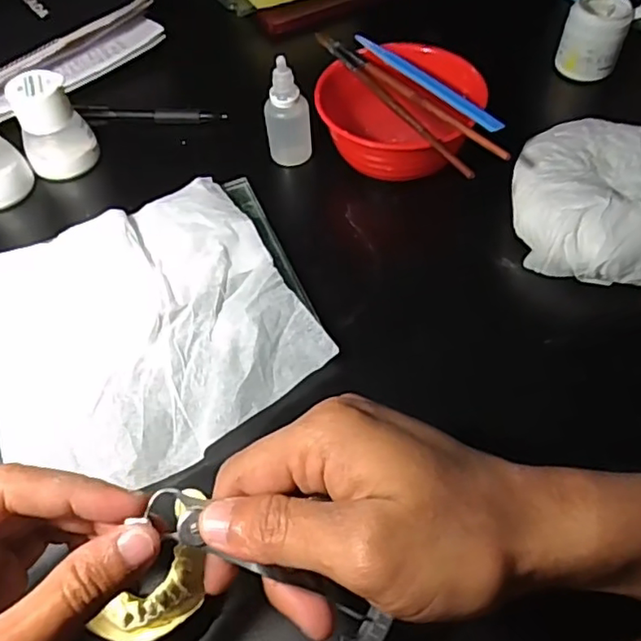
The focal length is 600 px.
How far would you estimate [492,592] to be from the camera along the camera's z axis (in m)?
0.187

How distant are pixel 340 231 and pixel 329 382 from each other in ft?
0.371

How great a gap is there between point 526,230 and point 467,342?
7.7 cm

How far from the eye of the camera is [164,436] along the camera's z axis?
0.311 m

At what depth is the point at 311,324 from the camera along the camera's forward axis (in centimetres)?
33.9

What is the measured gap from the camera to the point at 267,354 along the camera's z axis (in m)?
0.329

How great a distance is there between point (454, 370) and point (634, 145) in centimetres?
18.4

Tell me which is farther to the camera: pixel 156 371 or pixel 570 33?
pixel 570 33

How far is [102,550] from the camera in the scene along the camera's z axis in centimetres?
20.5

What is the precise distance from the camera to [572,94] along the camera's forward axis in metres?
0.502

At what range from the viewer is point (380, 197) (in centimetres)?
41.2

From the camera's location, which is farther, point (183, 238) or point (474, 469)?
point (183, 238)

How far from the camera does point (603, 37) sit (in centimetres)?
44.4

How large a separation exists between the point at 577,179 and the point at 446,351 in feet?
0.420

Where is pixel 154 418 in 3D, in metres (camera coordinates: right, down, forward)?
(-0.086, 0.051, 0.313)

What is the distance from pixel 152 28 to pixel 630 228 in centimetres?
41.2

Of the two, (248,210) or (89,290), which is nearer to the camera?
(89,290)

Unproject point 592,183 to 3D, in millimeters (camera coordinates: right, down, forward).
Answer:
(159, -80, 351)

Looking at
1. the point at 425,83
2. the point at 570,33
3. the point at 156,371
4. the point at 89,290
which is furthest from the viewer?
the point at 570,33

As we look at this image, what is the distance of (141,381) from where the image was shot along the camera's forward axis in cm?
32.2

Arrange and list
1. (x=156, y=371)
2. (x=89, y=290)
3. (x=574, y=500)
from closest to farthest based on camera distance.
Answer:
(x=574, y=500) < (x=156, y=371) < (x=89, y=290)

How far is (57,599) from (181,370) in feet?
0.487

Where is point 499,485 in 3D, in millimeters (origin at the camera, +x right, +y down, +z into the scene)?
(60, 56, 203)
